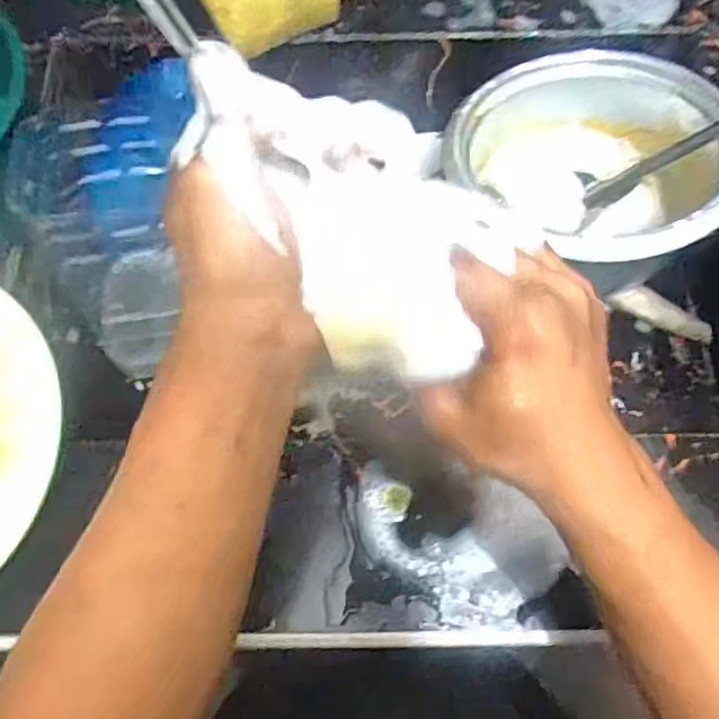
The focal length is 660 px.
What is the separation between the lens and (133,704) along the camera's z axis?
260 mm

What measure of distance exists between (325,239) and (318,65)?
1.250 feet

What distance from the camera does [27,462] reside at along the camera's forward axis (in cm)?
42.3

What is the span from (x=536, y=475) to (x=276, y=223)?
0.134 metres

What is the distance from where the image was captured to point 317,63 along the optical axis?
573 millimetres

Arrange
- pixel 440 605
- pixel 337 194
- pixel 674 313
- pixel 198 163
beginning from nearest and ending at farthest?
pixel 198 163, pixel 337 194, pixel 440 605, pixel 674 313

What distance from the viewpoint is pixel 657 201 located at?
57.3cm

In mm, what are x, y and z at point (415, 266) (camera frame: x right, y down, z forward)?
(22, -36, 256)

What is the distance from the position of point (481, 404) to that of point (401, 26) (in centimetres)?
44.1

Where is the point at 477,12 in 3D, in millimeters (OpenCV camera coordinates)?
(100, -294, 560)

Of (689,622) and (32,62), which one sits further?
(32,62)

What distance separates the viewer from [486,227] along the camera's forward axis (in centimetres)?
25.7

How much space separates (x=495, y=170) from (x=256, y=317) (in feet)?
1.429

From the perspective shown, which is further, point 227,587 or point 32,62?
point 32,62

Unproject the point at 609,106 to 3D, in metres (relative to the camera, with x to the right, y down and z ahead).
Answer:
(0.226, -0.229, 0.597)

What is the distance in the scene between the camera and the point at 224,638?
28.9 cm

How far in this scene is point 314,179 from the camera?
0.845 ft

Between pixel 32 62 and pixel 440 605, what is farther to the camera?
pixel 32 62

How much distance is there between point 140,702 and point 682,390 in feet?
1.461

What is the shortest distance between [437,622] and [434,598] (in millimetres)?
13

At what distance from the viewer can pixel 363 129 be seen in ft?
0.864

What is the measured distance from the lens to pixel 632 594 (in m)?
0.268

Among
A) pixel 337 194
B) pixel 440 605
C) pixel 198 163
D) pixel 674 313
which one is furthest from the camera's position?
pixel 674 313
